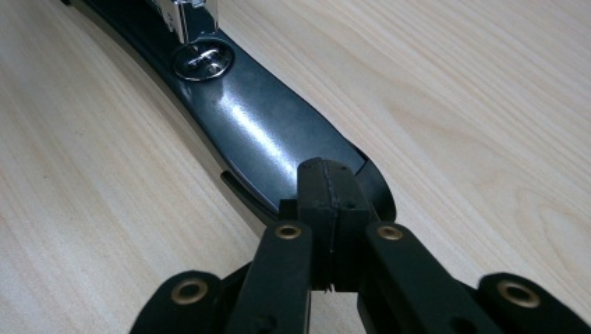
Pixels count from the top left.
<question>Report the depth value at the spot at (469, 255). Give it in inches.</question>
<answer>Looks like 5.1 in.</answer>
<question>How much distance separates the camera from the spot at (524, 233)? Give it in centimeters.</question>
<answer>Maybe 13.9 cm.</answer>
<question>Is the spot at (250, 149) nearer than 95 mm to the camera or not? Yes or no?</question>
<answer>no</answer>
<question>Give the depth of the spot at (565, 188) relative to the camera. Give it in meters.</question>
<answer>The spot at (565, 188) sits about 0.155 m away.</answer>
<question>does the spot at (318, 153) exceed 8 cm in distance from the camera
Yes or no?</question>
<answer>yes</answer>
